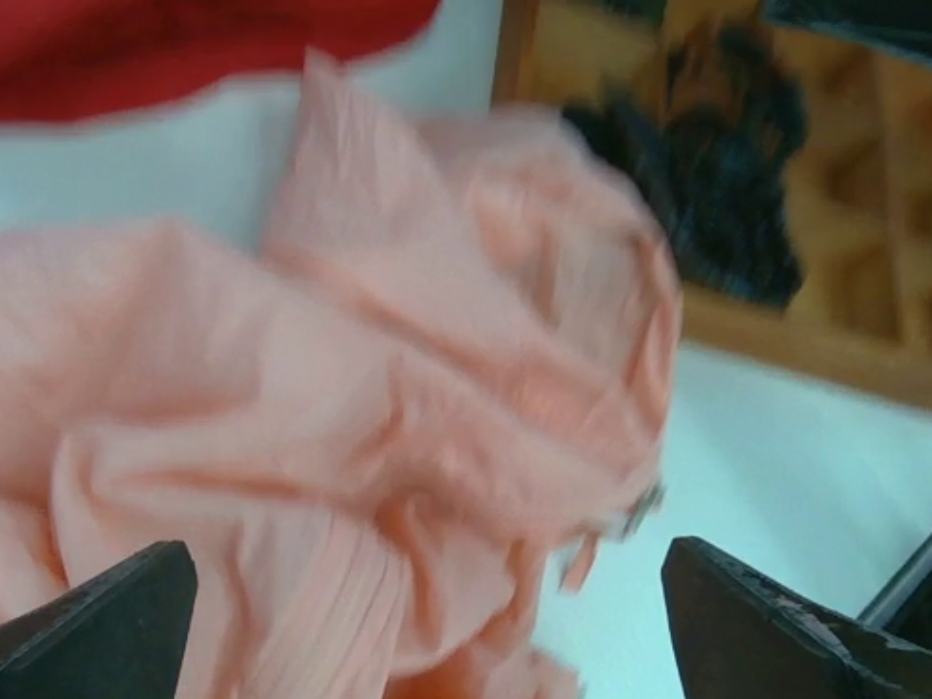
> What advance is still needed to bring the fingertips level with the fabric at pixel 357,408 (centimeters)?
14.1
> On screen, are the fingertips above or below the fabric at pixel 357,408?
below
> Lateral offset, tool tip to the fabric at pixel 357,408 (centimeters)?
left by 3.0
